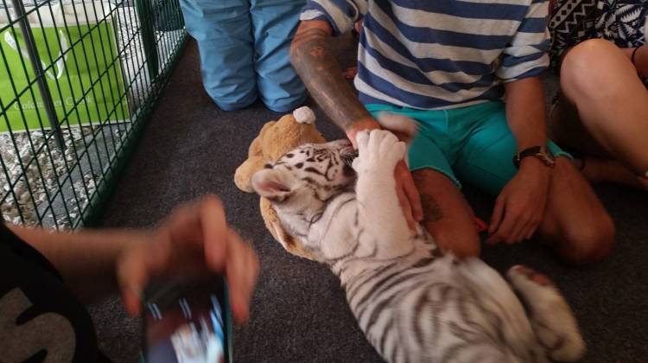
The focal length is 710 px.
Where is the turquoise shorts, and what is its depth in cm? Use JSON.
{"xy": [463, 143], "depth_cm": 135.2}
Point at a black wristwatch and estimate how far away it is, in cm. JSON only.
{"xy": [536, 154], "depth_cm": 125.0}
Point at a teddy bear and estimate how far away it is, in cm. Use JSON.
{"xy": [272, 151], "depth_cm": 135.9}
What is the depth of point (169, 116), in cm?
180.3
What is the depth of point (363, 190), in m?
1.072
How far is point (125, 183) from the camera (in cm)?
151.3
